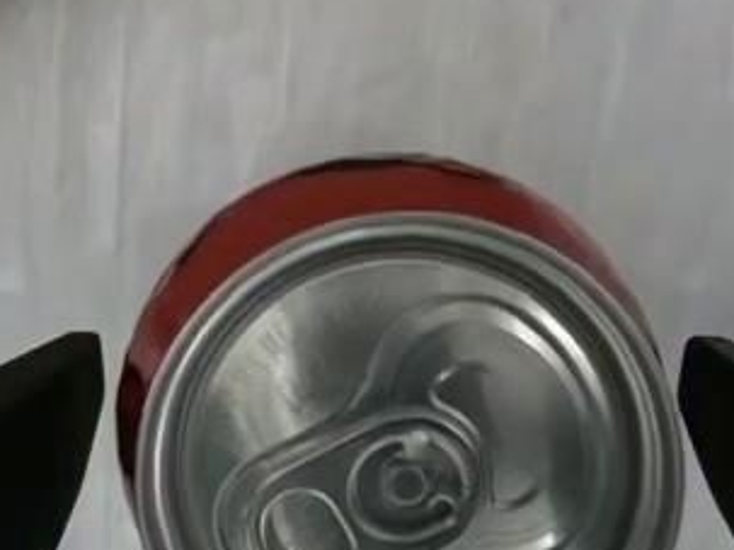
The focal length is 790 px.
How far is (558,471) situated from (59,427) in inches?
2.43

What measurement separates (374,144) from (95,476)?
0.368 feet

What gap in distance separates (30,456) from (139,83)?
12.6 cm

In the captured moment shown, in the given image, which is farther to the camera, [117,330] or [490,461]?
[117,330]

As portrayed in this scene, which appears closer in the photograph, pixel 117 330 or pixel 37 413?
pixel 37 413

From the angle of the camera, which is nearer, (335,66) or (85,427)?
(85,427)

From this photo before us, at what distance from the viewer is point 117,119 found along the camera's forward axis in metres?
0.19

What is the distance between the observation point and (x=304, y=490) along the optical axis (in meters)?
0.10

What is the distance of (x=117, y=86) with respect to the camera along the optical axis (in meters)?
0.19

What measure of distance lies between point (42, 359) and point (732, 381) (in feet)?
0.27

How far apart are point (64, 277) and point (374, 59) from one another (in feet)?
0.31

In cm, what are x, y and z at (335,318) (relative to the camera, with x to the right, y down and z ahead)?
(-0.4, 0.5, 9.9)

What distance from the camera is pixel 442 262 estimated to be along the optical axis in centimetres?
10.0

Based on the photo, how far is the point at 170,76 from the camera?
0.622 ft

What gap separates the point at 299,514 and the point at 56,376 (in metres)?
0.04

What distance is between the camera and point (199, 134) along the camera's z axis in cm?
19.2

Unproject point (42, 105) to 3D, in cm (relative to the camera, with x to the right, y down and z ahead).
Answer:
(-8.2, -4.2, 18.8)

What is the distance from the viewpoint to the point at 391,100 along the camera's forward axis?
195 millimetres

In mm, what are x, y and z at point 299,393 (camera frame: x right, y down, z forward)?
(-9, 15, 99)

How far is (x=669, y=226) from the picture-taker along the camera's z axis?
0.672 feet

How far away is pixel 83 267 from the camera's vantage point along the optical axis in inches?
7.66
